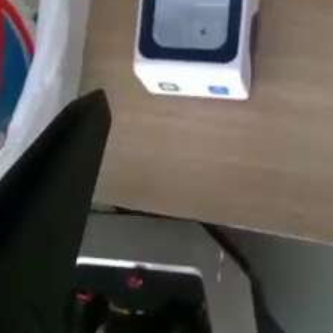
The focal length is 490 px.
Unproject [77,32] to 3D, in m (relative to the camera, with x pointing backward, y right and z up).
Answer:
(-0.443, -0.076, 0.118)

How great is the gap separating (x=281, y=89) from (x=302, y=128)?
0.134 feet

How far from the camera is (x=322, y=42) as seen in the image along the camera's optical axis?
0.424 meters

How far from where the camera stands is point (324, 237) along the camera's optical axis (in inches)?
15.90

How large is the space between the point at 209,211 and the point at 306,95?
135 mm

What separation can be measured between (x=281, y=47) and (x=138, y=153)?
0.163 metres

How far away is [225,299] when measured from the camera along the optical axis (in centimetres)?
92.8

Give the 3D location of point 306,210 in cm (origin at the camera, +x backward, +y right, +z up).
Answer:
(-41.0, 12.0, -3.8)

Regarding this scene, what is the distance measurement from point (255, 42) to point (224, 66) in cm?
6.9

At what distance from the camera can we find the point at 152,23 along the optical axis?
1.339 feet

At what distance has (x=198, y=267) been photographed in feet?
3.043

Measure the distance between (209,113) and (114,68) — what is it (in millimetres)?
103

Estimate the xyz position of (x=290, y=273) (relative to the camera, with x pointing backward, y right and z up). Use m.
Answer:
(-1.104, 0.283, -0.244)

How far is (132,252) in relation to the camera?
3.149 feet

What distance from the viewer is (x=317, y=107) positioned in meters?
0.419

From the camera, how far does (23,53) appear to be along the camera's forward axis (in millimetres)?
448

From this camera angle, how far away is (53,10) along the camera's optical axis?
0.349 meters

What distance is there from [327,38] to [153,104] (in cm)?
17.2
